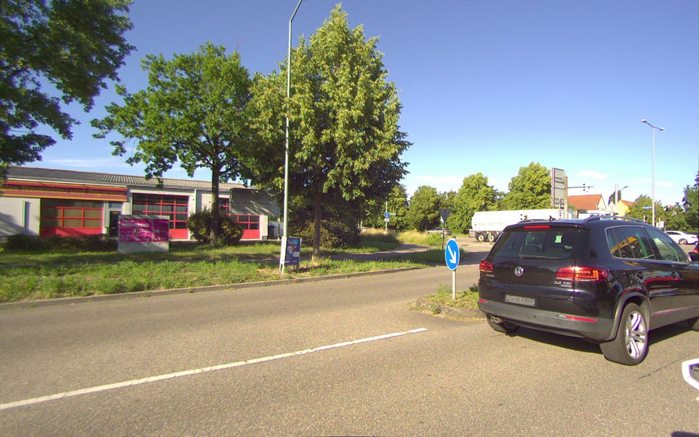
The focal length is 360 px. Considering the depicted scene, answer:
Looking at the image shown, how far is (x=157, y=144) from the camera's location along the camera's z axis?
616 inches

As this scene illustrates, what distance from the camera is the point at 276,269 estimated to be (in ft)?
38.7

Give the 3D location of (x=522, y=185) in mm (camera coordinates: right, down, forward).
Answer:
(29312, -5978, 61752)

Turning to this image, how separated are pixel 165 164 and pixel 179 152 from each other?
5.49 metres

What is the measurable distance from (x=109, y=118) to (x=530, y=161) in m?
62.7

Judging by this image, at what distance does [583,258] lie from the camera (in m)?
4.03

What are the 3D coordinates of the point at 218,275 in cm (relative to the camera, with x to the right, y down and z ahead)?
(-369, 143, 987)

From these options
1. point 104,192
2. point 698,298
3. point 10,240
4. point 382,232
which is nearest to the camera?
point 698,298

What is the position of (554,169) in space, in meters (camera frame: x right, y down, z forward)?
(18.63, -4.59, 33.02)

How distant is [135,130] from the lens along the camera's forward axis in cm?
1607

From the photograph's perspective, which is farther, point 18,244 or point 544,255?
point 18,244

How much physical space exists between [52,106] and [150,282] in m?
5.13

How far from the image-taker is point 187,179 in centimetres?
3448

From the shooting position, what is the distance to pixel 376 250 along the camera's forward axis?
22.8 metres

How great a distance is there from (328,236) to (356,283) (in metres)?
11.7

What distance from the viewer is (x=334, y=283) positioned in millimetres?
10258

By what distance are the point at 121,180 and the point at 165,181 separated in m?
3.31

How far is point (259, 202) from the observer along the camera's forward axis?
75.2ft

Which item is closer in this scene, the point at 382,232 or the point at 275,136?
the point at 275,136

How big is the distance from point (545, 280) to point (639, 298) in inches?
49.5

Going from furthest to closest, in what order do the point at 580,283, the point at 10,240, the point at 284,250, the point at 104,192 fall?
the point at 104,192 → the point at 10,240 → the point at 284,250 → the point at 580,283

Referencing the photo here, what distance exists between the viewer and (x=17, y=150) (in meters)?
14.9

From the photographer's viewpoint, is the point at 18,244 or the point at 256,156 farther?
the point at 18,244
